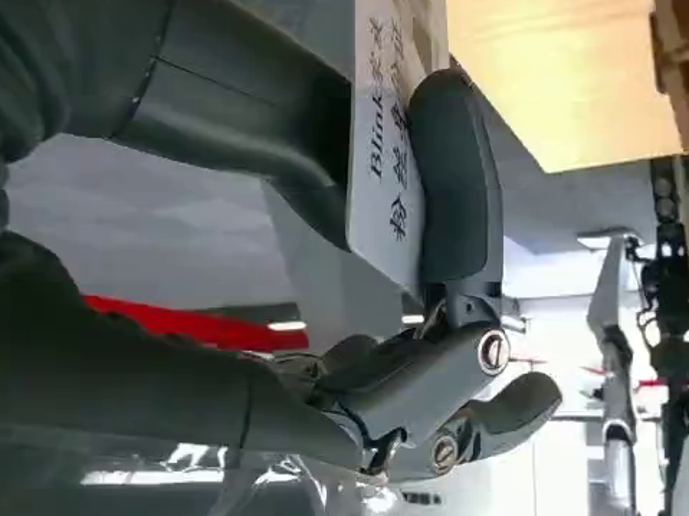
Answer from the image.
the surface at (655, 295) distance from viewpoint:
6 ft
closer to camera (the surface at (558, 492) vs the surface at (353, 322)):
the surface at (353, 322)
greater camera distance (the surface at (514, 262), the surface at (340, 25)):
the surface at (514, 262)
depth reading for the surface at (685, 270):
6 ft
